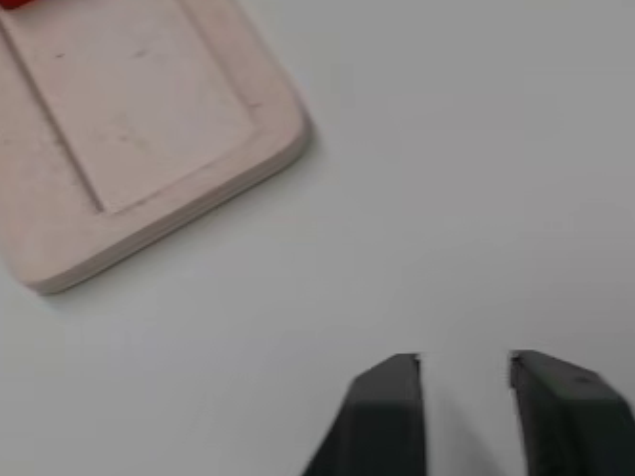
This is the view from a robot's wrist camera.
How much more distant from the viewpoint is the spot at pixel (293,54) than the spot at pixel (590,253) in cm?
2 centimeters

How far is the spot at pixel (203,247) located from the spot at pixel (234,10) in cm?
5 centimeters

Between the spot at pixel (582,459) and the spot at pixel (234,10), what's closest to the camera?
The spot at pixel (582,459)

Please determine how far apart the spot at pixel (305,81) and the spot at pixel (590,253) are. [cm]
6 centimeters

camera to the spot at pixel (305,81) distance pls
[cm]
15 centimeters

Distance of the spot at pixel (293,54) relative to the spot at pixel (377,205) in cm?
4 centimeters

Tell me the distance from the viewpoint to the spot at pixel (203,247). [cm]
14 centimeters

Given 6 centimeters, is the spot at pixel (377,205) nearer the camera than that? Answer yes or no.
No

